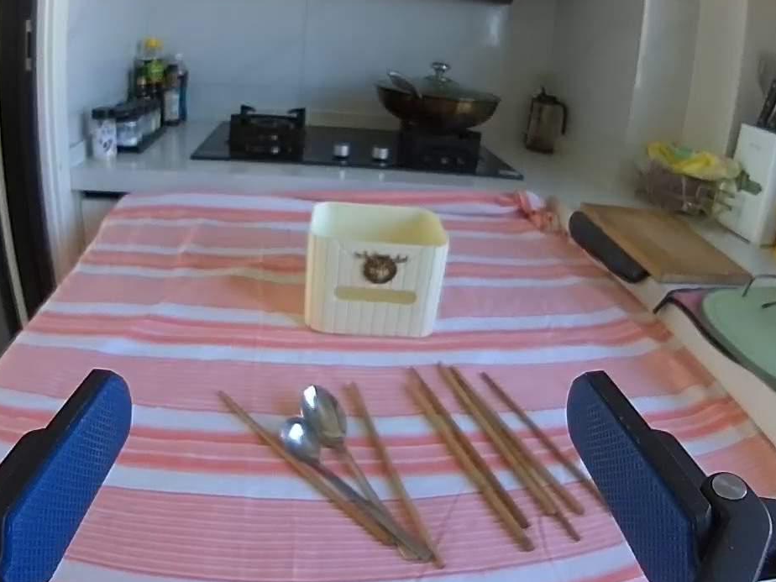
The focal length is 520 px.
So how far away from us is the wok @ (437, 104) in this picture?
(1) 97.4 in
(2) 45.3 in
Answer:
(2)
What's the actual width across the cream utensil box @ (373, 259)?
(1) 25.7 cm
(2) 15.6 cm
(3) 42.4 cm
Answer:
(2)
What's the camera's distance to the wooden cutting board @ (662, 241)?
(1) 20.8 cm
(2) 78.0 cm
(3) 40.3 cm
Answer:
(2)
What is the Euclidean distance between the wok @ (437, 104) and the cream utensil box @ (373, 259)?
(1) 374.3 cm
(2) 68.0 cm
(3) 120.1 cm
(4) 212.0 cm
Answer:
(2)
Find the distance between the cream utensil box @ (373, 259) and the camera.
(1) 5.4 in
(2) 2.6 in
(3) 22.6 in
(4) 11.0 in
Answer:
(3)
